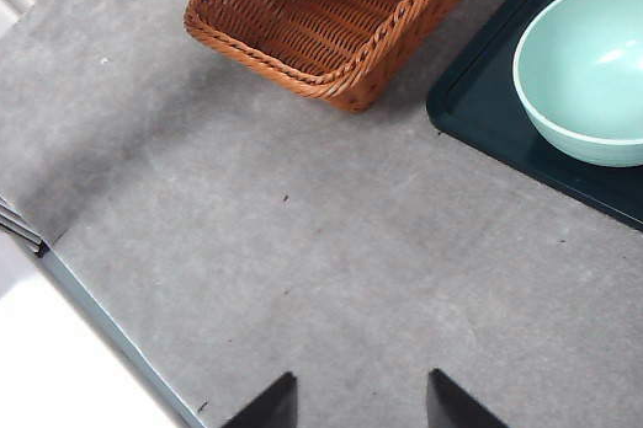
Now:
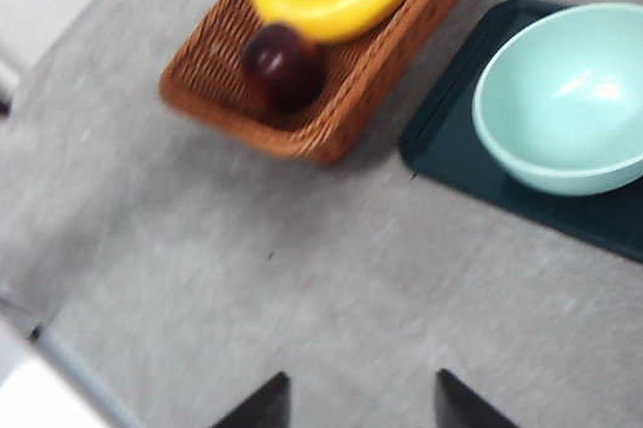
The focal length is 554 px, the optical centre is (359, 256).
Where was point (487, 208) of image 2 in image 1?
[512, 171]
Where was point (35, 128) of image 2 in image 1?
[51, 48]
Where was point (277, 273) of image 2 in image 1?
[291, 217]
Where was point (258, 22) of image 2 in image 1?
out of view
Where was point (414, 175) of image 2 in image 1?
[440, 131]
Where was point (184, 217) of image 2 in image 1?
[200, 151]
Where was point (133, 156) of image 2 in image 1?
[152, 85]
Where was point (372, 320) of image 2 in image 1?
[384, 272]
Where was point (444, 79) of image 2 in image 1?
[482, 35]
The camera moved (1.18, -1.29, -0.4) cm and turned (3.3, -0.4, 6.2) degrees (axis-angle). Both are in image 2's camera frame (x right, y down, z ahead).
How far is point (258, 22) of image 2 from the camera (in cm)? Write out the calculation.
Match in image 1: out of view, so can't triangulate
Depth ≈ 48.9 cm
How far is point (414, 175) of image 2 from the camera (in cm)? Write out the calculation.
Match in image 1: (440, 131)
Lens distortion: small
With the camera's turn undone = (440, 131) rotated by (-3.3, 0.4, -6.2) degrees = (431, 156)
Disparity in y = 156 − 175 = -19 px
Pixels from centre = 156 − 256 = -100 px
Depth = (focal length × move down − pixels from centre × move ahead) / disparity = (554 × (-1.29) − (-100) × (-0.4)) / (-19) = (-714.66 − 40) / (-19) = -754.66 / (-19) = 39.7 cm
